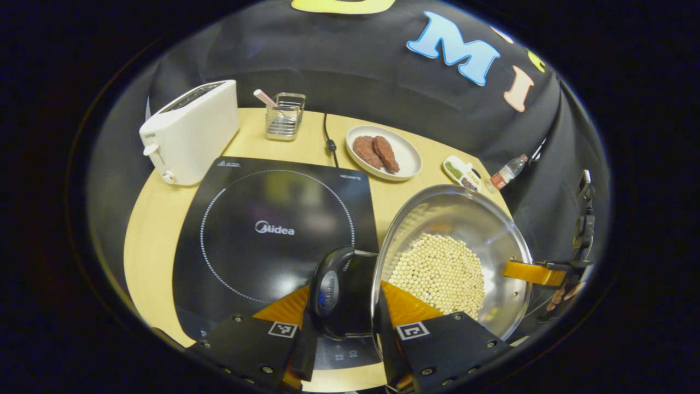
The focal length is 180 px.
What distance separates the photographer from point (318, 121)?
1.571 feet

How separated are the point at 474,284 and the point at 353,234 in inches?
8.31

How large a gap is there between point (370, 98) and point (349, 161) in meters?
0.320

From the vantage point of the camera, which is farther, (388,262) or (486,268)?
(486,268)

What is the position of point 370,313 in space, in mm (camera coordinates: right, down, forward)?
(14, 81, 90)

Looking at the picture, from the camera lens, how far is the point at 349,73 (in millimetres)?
408

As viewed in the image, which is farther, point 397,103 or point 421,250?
point 397,103

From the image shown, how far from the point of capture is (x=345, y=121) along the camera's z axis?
524mm

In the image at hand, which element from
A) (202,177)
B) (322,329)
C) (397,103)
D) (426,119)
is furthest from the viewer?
(426,119)

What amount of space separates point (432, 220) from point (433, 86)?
0.574 meters

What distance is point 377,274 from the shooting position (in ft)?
0.362

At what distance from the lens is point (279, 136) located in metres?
0.369

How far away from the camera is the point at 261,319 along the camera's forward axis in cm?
6.3

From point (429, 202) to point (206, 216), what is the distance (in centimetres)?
29.7

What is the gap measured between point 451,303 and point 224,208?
341 mm

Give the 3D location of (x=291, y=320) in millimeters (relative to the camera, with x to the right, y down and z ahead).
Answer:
(-32, 75, 71)

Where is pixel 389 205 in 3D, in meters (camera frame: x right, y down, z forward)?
(0.085, 0.010, 0.359)

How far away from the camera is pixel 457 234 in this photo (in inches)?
8.99

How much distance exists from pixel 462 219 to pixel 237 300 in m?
0.326

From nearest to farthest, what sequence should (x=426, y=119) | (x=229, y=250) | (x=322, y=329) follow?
(x=322, y=329) → (x=229, y=250) → (x=426, y=119)

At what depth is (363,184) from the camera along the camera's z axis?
0.990ft

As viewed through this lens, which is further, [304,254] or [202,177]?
[202,177]

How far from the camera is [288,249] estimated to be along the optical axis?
0.648 ft
